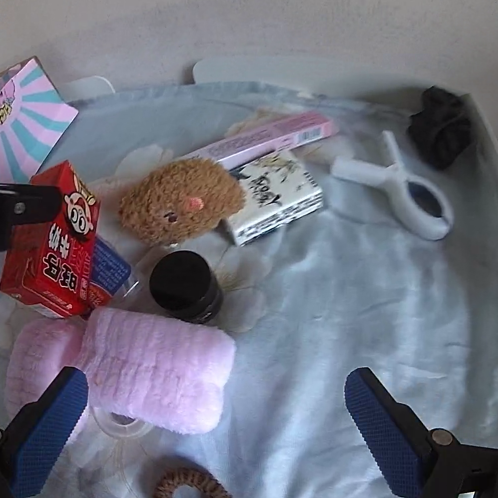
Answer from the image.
For the long pink box at (265, 139) to end up at the black jar, does it shift right or left?
(A) left (B) right
A
Across the image, toward the black scrunchie, which way does the carton at (54, 246) need to go? Left or right?
(A) right (B) left
A
Camera directions only: what left/right, up/down and forward/back move takes the rolled pink towel at (154, 367) to the blue packet at (110, 267)?
(A) right: 4 cm; up: 5 cm; forward: 5 cm (B) left: 4 cm; down: 5 cm; forward: 5 cm (C) left: 4 cm; up: 5 cm; forward: 5 cm (D) right: 4 cm; down: 5 cm; forward: 5 cm
C
What is the depth of the long pink box at (265, 139) relative to the rolled pink towel at (154, 367), as seen from the camera: farther or closer?
(A) farther (B) closer
A
Toward the brown plush: must the floral cloth at (365, 317) shift left or right in the frame?
(A) left (B) right
A
The white printed box at (277, 202) is where the floral cloth at (365, 317) has to end up. Which way does it move, left or right?
(A) right (B) left
B
